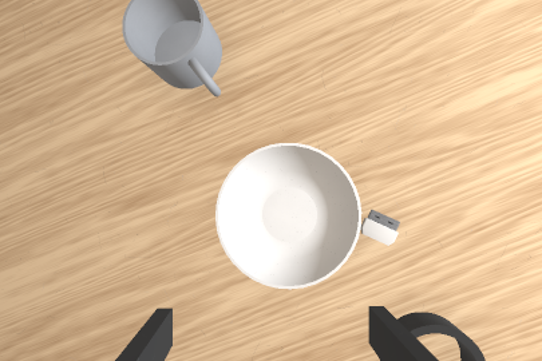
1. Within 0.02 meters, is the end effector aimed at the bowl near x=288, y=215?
No
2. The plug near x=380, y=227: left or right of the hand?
Right
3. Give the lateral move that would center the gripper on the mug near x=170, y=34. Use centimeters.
10.8 centimeters left
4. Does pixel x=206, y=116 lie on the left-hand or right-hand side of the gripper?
Left
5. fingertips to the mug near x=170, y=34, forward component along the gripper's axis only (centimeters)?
31.8 centimeters
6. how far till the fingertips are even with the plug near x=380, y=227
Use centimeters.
26.3 centimeters
